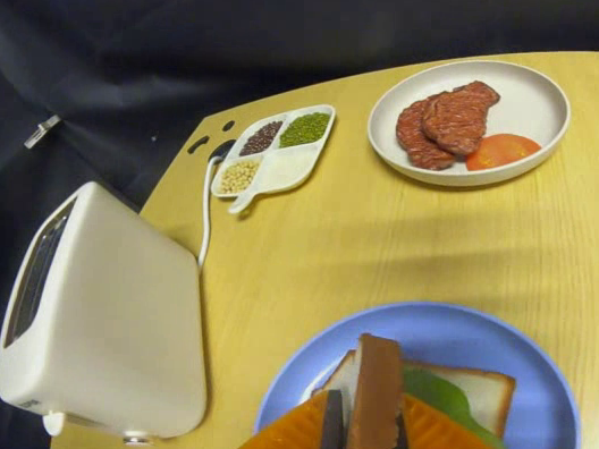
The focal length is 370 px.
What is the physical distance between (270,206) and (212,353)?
187 millimetres

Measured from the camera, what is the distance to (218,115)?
27.94 inches

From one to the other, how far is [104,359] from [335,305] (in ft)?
0.59

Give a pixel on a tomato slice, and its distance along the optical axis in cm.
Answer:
(502, 152), 28.2 cm

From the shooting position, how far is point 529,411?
155 mm

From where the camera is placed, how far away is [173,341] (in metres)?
0.28

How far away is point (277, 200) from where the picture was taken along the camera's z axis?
1.348ft

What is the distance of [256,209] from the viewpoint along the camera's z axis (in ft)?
1.38

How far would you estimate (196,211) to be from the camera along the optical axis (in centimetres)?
48.7

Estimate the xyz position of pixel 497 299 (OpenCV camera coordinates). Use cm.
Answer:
(13.1, 5.7, 21.8)

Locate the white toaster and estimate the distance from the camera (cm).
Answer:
(109, 329), 23.3 cm

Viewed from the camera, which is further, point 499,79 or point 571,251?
point 499,79

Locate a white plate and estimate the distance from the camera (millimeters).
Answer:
(540, 102), 302 millimeters

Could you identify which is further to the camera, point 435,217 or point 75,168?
point 75,168

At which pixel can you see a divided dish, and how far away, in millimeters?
(302, 163), 409 millimeters

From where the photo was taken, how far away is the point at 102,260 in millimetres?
263

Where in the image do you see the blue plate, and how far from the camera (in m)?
(449, 329), 0.206 m

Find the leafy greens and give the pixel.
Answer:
(440, 394)

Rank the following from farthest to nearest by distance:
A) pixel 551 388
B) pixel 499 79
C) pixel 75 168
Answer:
pixel 75 168
pixel 499 79
pixel 551 388

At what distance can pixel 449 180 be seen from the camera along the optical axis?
285 millimetres

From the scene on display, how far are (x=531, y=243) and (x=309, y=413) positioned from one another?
209 mm

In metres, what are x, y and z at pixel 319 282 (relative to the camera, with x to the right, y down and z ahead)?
(0.016, 0.055, 0.306)

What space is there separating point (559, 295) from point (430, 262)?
0.10 m
